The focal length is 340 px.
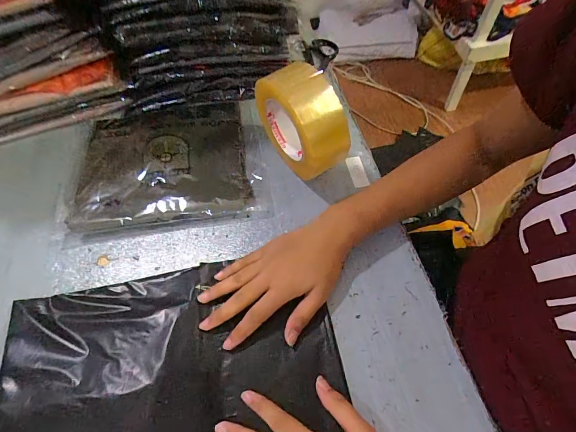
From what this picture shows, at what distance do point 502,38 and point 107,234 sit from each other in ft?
4.319

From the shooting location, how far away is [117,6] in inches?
16.00

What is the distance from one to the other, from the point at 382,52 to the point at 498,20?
569 mm

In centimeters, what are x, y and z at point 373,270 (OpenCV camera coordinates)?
(9.5, 6.0, 37.3)

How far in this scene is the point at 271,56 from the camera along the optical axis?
511 mm

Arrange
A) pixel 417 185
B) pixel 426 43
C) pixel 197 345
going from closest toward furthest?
pixel 197 345, pixel 417 185, pixel 426 43

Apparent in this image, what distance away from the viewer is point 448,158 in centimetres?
36.5

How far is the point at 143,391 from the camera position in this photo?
1.021 feet

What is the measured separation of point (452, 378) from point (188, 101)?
486mm

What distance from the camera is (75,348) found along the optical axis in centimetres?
34.1

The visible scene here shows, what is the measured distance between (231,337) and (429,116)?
4.446ft

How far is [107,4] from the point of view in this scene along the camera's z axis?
0.403 metres

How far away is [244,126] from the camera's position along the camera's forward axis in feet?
1.651

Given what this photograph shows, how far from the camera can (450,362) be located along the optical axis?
0.321m

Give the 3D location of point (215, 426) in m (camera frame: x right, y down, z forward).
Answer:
(-0.063, 0.184, 0.302)

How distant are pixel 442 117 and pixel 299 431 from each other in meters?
1.410

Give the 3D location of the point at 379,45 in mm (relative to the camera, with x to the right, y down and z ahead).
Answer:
(418, -775, 1540)

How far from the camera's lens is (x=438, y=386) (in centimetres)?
31.2

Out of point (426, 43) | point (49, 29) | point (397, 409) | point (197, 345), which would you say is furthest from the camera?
point (426, 43)

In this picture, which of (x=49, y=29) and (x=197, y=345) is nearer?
(x=197, y=345)

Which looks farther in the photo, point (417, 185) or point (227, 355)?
point (417, 185)

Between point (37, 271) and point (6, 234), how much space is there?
0.240 ft

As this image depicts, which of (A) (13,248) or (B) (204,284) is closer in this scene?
(B) (204,284)
